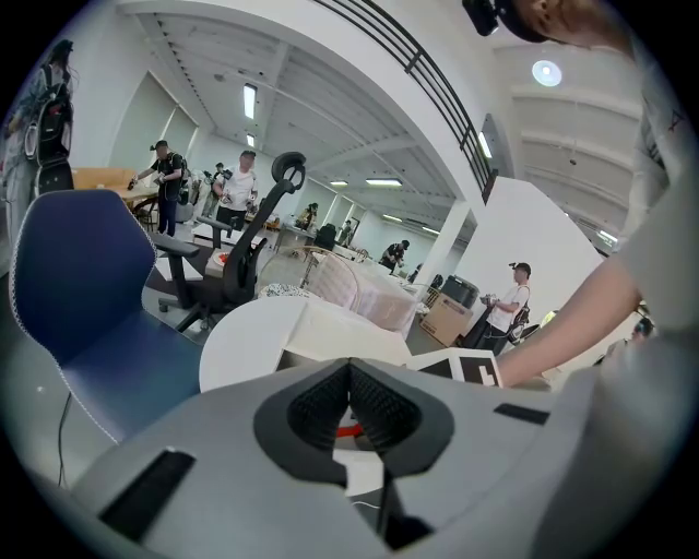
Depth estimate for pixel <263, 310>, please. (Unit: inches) 14.4 in.
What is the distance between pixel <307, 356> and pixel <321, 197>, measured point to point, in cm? 580.0 cm.
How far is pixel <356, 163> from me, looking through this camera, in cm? 355.3 cm.
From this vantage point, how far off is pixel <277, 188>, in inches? 21.4 in.
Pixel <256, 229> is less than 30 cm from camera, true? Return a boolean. False
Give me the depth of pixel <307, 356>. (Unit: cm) 22.7 cm.
